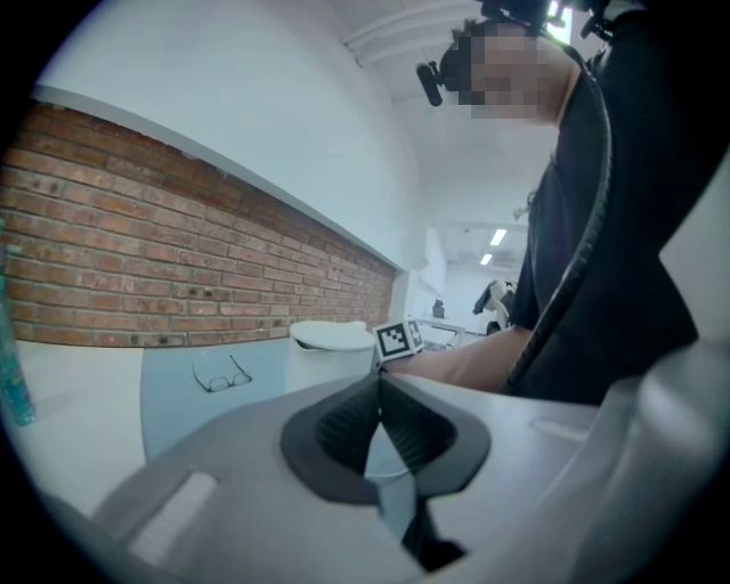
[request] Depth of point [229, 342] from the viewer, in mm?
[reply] 596mm
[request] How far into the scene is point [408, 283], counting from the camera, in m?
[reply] 2.085m
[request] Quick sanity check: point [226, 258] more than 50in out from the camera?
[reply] no
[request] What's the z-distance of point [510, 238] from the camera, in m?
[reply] 3.547m
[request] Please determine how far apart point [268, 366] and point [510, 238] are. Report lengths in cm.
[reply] 516.6cm
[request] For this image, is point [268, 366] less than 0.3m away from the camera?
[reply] no
